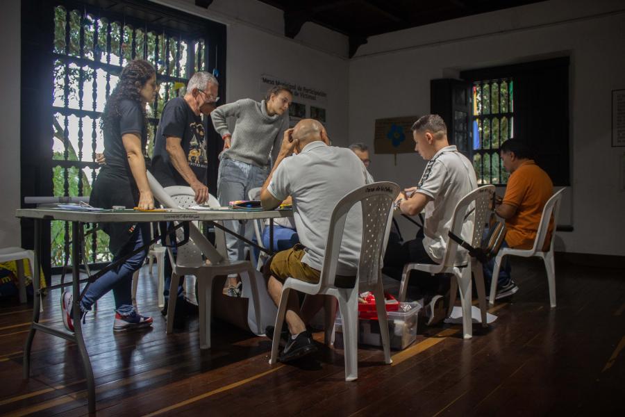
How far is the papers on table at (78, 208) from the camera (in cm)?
243.9
